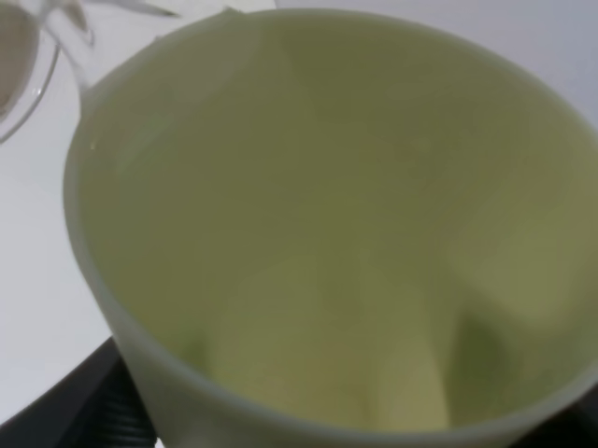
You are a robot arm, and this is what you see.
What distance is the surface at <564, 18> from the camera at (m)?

0.348 metres

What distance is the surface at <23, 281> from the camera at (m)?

0.238 metres

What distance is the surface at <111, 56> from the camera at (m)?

0.252 metres

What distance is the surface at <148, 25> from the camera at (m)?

0.266 metres

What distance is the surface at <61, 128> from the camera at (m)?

0.240 metres

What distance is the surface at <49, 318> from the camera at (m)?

0.251 metres

